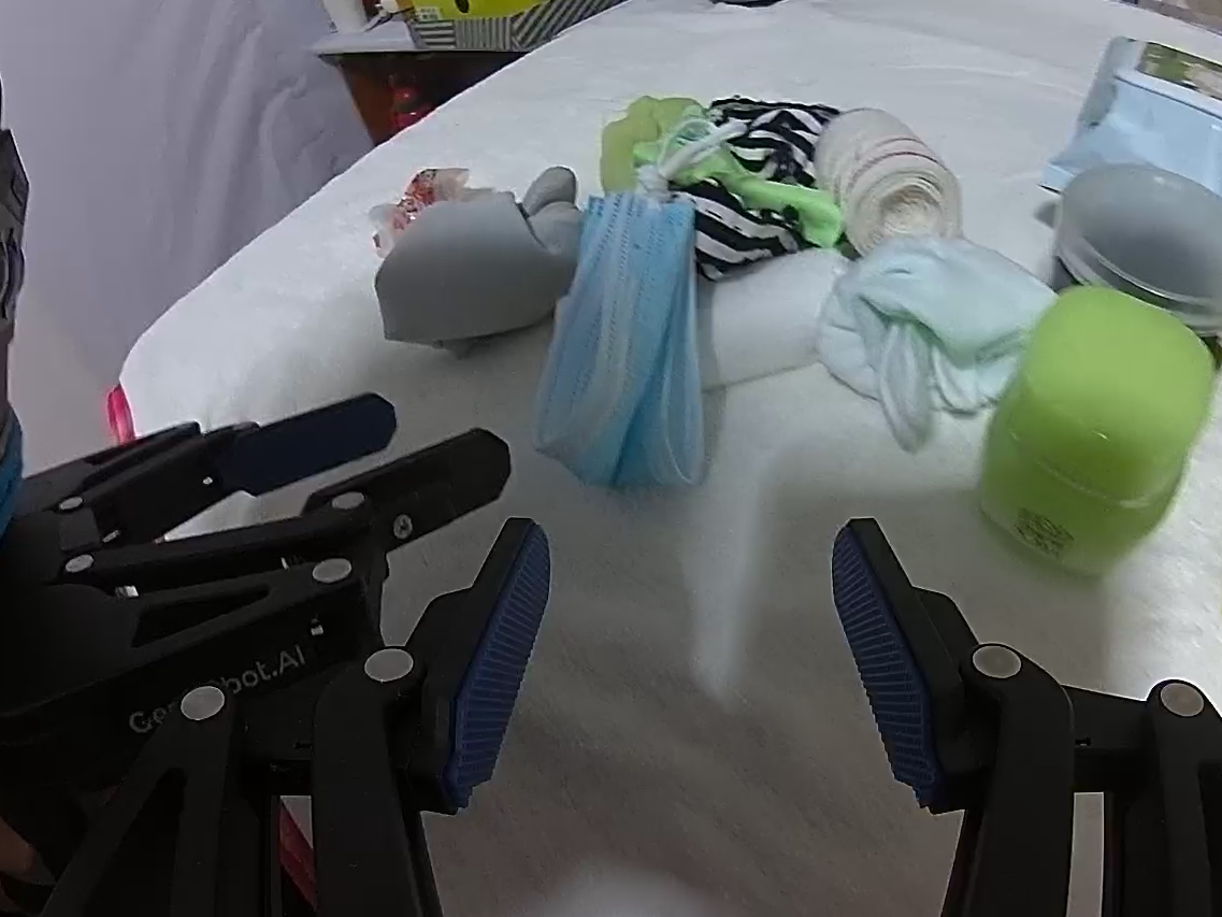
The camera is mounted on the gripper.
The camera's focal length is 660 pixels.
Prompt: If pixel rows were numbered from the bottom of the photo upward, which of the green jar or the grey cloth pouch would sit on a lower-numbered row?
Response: the green jar

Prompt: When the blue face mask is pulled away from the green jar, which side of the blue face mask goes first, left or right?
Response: left

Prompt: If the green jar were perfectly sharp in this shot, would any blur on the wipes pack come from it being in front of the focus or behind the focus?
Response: behind the focus

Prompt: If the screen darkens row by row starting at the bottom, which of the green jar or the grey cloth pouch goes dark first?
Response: the green jar

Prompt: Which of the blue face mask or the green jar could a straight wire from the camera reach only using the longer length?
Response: the blue face mask

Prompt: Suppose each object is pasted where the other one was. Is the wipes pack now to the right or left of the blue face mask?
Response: left

